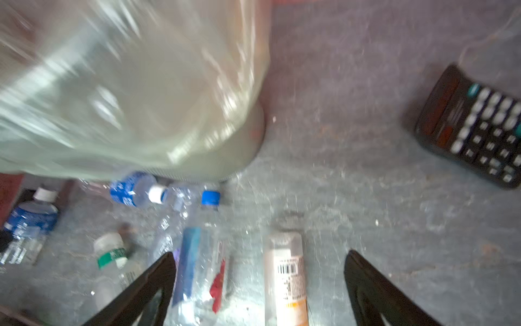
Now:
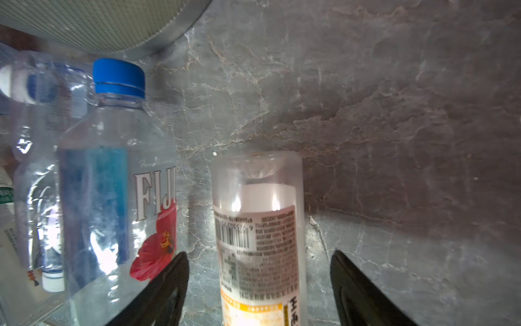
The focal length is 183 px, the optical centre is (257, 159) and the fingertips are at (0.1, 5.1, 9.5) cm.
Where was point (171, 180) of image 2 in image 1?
[226, 245]
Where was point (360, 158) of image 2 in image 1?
[316, 237]
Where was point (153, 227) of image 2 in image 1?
[219, 268]
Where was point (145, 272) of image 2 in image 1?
[214, 293]
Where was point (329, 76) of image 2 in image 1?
[300, 199]
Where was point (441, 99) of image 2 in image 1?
[345, 212]
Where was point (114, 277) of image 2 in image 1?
[203, 293]
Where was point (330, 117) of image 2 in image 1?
[301, 217]
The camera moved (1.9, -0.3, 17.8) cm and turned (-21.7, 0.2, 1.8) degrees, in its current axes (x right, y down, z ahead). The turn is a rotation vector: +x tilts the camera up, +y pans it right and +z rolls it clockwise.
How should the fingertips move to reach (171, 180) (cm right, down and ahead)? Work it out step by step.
In image 1: (226, 245)
Lens distortion: small
Without the rotation = (226, 245) rotated by (21.7, -0.2, -1.8) degrees = (230, 171)
Shift in x = 230 − 171 = 59 px
Pixels from centre = 230 − 257 = -27 px
Depth = (focal length × move right − pixels from centre × move ahead) ÷ shift = (183 × 1.9 − (-27) × 17.8) ÷ 59 = (347.7 − (-480.6)) ÷ 59 = 828.3 ÷ 59 = 14.0 cm
Right of the camera = (x − centre x) × depth ÷ focal length = (171 − 257) × 14.0 ÷ 183 = -6.6 cm
Down from the camera = (y − centre y) × depth ÷ focal length = (180 − 159) × 14.0 ÷ 183 = 1.6 cm
From the fingertips = (right, down, depth) − fingertips = (-6.6, 1.6, 14.0) − (0.1, 5.1, 9.5) = (-6.7, -3.5, 4.5) cm
Would closing now pinch that exact spot? no
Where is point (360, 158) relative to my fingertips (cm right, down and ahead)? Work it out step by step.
In image 1: (316, 237)
Lens distortion: small
Without the rotation = (316, 237) rotated by (21.7, -0.2, -1.8) degrees = (312, 162)
Shift in x = 312 − 360 = -48 px
Pixels from centre = 312 − 257 = 55 px
Depth = (focal length × move right − pixels from centre × move ahead) ÷ shift = (183 × 1.9 − 55 × 17.8) ÷ (-48) = (347.7 − 979) ÷ (-48) = -631.3 ÷ (-48) = 13.2 cm
Right of the camera = (x − centre x) × depth ÷ focal length = (360 − 257) × 13.2 ÷ 183 = 7.4 cm
Down from the camera = (y − centre y) × depth ÷ focal length = (158 − 159) × 13.2 ÷ 183 = -0.1 cm
From the fingertips = (right, down, depth) − fingertips = (7.4, -0.1, 13.2) − (0.1, 5.1, 9.5) = (7.3, -5.2, 3.7) cm
Would closing now pinch that exact spot? no
